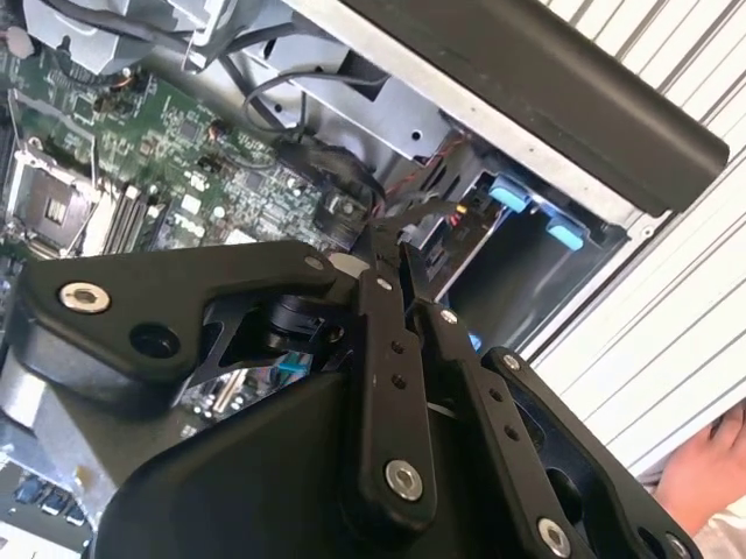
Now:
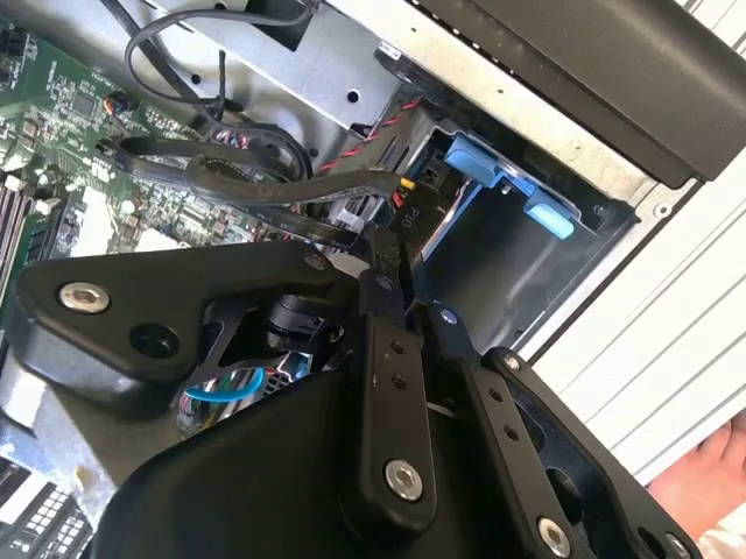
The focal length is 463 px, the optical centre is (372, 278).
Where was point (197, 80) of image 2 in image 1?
[279, 109]
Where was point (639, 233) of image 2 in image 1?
[630, 248]
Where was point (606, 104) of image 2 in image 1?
[605, 159]
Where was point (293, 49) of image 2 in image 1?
[372, 100]
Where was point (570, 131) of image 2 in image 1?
[580, 177]
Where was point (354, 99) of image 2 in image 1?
[417, 137]
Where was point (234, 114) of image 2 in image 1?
[310, 138]
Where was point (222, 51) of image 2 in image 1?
[302, 88]
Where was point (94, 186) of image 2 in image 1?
[192, 194]
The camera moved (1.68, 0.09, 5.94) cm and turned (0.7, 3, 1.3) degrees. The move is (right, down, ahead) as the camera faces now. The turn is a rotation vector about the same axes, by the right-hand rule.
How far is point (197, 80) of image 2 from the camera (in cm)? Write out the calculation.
In image 1: (279, 109)
Lens distortion: small
Corrected for the turn = (279, 109) rotated by (-0.7, -3, -1.3) degrees = (250, 116)
Disparity in x = 250 - 197 = 53 px
Pixels from centre = 250 - 372 = -122 px
Depth = (focal length * move right - pixels from centre * move ahead) / disparity = (463 * 1.68 - (-122) * 5.94) / 53 = (777.84 - (-724.68)) / 53 = 1502.52 / 53 = 28.3 cm
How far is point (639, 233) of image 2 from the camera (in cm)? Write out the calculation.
In image 1: (630, 248)
Lens distortion: small
Corrected for the turn = (630, 248) rotated by (-0.7, -3, -1.3) degrees = (598, 249)
Disparity in x = 598 - 639 = -41 px
Pixels from centre = 598 - 372 = 226 px
Depth = (focal length * move right - pixels from centre * move ahead) / disparity = (463 * 1.68 - 226 * 5.94) / (-41) = (777.84 - 1342.44) / (-41) = -564.6 / (-41) = 13.8 cm
